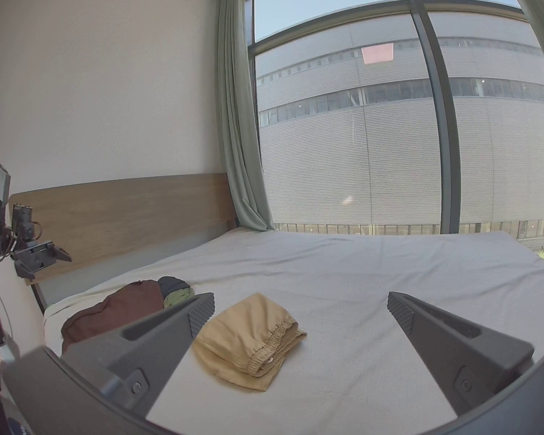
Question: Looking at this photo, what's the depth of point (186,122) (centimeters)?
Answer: 122.7

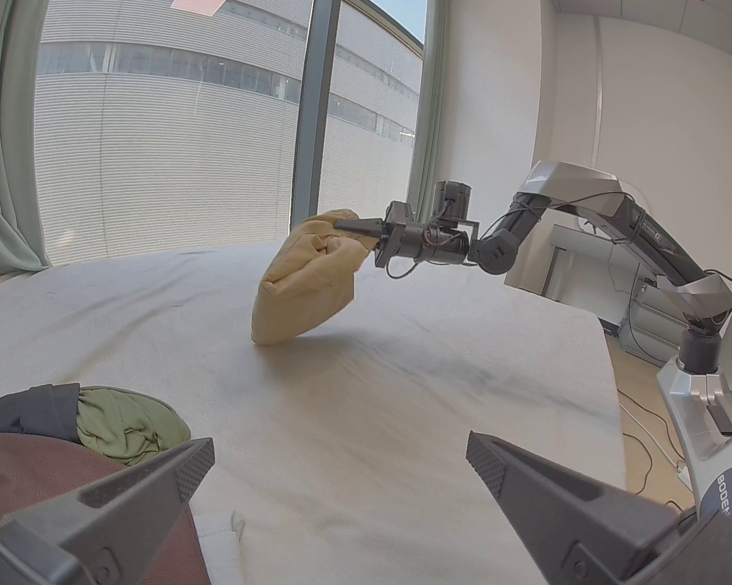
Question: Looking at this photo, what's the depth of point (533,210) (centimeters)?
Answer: 37.1

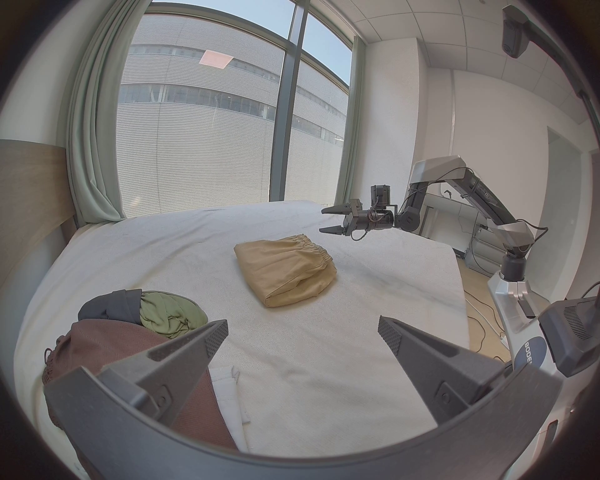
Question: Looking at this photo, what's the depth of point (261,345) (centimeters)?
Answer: 24.6

